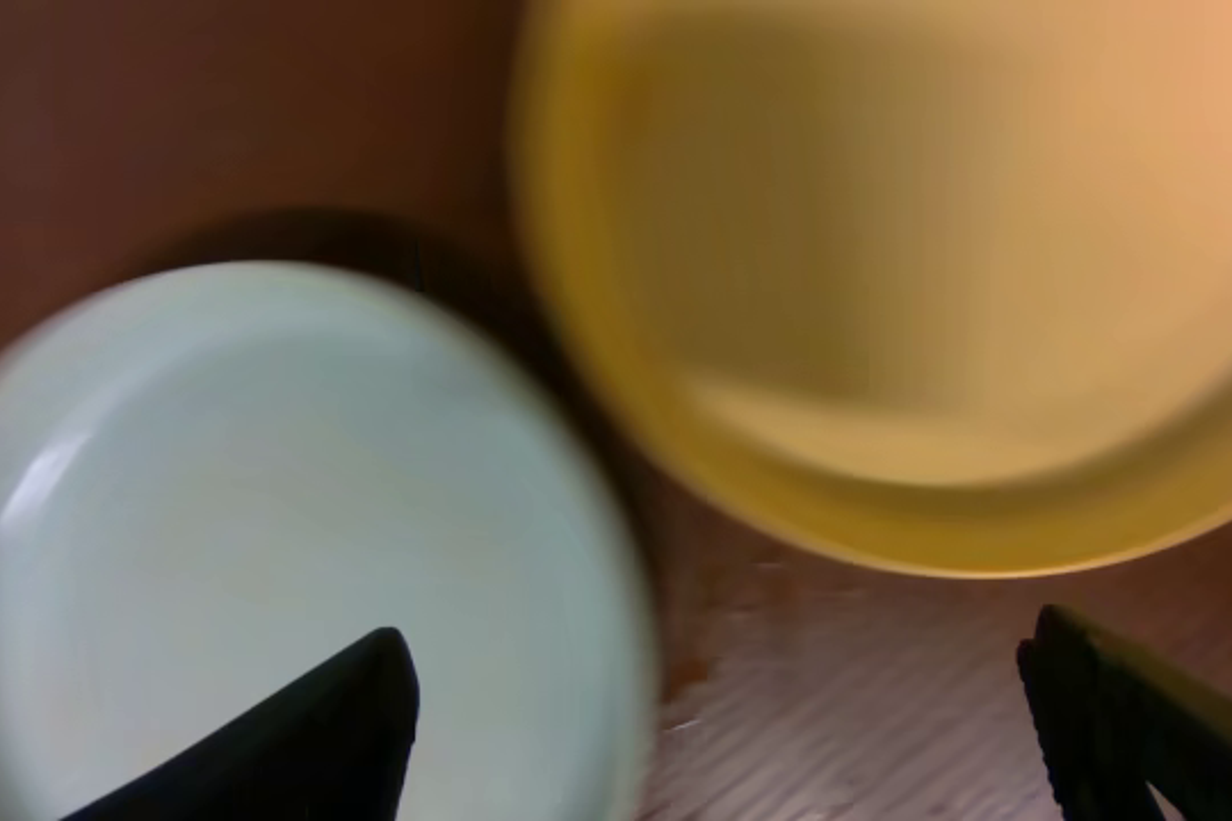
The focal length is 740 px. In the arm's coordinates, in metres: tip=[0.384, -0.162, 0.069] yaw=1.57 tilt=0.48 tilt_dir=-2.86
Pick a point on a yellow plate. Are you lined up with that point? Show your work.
Yellow plate: pixel (1089, 516)
Going straight down, the gripper lands at: (749, 568)
Error right in the image: about 0.074 m
Error up in the image: about 0.013 m
Image right, in the arm's axes = (cos(yaw), sin(yaw)) = (cos(1.57), sin(1.57)) = (0.001, 1.000)
Image up, in the arm's axes = (-sin(yaw), cos(yaw)) = (-1.000, 0.001)
Move = error right * image right + error up * image up = 0.074 * (0.001, 1.000) + 0.013 * (-1.000, 0.001) = (-0.013, 0.074) m
New position = tip + move = (0.384, -0.162) + (-0.013, 0.074) = (0.371, -0.088) m
Distance to move = sqrt((-0.013)^2 + 0.074^2) = 0.075 m
Lined up (within 0.02 m)? 0.075 >= 0.02, so no
